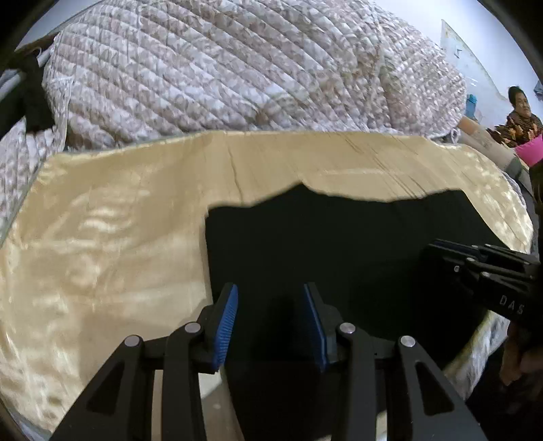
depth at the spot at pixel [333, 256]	17.0 centimetres
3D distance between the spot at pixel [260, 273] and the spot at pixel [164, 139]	34.7 centimetres
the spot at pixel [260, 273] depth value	15.6 centimetres
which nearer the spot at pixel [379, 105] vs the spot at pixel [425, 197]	the spot at pixel [425, 197]
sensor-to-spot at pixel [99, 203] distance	21.2 centimetres
